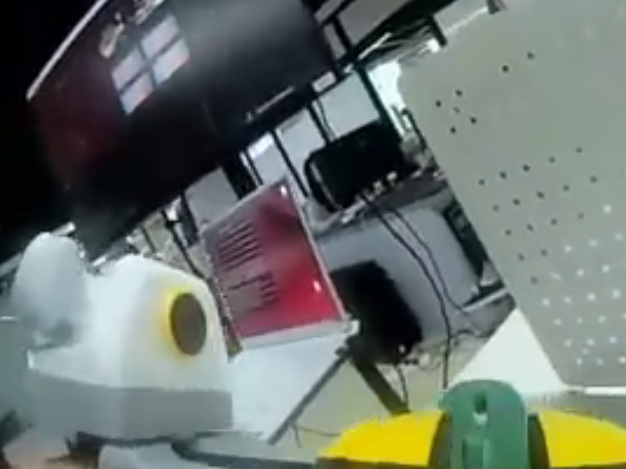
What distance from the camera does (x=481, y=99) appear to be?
0.360 metres

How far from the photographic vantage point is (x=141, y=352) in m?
0.157

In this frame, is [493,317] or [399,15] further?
[399,15]

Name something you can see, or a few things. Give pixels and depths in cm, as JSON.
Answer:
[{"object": "red-faced monitor", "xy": [273, 266], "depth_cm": 81.4}, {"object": "dark screen", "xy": [160, 73], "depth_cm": 69.8}]

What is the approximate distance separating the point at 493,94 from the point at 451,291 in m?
2.295

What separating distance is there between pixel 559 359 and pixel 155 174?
0.626 metres

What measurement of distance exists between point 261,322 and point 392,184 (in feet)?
7.889

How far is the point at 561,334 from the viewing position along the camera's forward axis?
42.7cm

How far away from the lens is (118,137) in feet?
2.526

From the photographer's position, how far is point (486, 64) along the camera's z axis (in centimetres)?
34.0

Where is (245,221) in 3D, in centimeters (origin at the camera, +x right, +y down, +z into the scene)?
(-11.7, -2.0, 84.0)

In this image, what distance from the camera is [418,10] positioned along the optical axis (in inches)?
153.14

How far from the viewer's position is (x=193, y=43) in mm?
660

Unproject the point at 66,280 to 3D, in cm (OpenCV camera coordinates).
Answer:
(-9.1, 1.8, 16.4)

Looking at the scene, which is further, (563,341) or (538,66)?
(563,341)

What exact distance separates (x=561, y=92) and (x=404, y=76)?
0.151 m

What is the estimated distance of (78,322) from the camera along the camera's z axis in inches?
6.34
